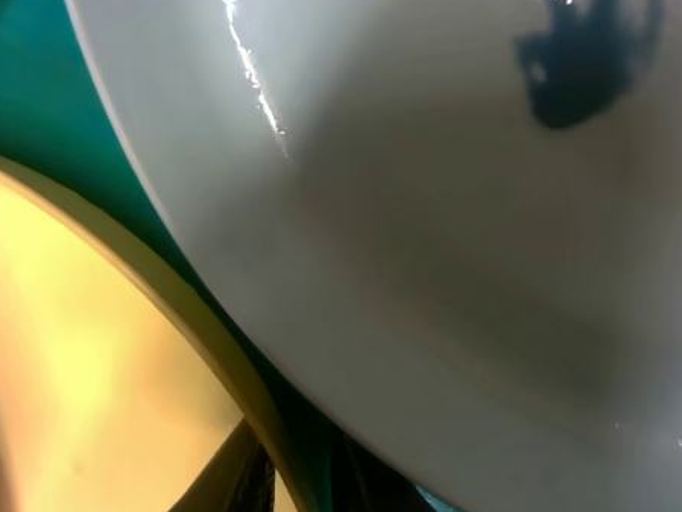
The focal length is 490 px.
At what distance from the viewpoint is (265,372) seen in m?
0.094

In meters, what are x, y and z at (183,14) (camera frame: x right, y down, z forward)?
(-0.026, -0.040, 0.079)

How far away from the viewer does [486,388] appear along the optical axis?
8.8cm

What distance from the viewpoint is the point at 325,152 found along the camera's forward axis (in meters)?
0.086

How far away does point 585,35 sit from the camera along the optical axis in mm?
74

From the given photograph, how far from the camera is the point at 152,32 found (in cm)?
7.9

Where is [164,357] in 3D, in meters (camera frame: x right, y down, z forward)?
(-0.037, 0.021, 0.101)

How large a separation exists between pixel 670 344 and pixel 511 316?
25mm

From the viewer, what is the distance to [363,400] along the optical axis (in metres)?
0.082

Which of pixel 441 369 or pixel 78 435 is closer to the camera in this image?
pixel 441 369

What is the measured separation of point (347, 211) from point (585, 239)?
0.039 metres

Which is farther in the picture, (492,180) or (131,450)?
(131,450)

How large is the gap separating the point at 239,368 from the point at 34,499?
79mm

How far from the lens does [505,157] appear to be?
81 millimetres

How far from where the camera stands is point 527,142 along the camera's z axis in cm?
8.0

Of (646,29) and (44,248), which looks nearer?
(646,29)

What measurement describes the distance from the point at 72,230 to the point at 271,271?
0.135 feet

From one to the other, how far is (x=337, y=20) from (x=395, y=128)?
1.9cm

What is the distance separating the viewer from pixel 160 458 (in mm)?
108

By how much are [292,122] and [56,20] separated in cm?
5.0

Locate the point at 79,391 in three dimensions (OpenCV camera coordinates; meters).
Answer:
(-0.060, 0.031, 0.109)
